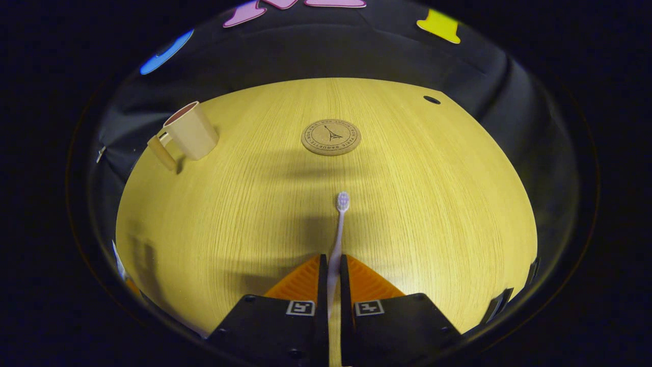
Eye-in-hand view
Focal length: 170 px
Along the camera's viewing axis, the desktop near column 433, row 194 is 190 mm out.
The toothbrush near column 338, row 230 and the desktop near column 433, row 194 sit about 141 mm from each other.
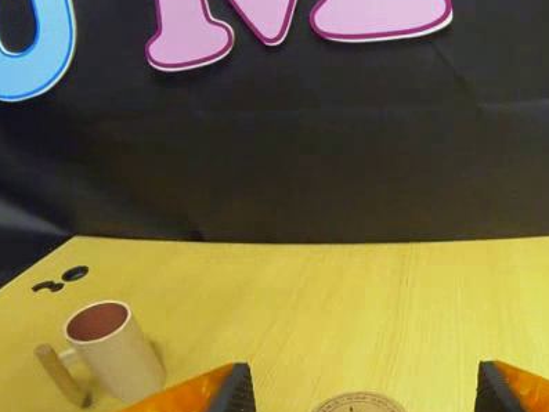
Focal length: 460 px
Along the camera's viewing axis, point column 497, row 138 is 468 mm out.
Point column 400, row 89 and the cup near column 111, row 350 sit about 438 mm from each other.
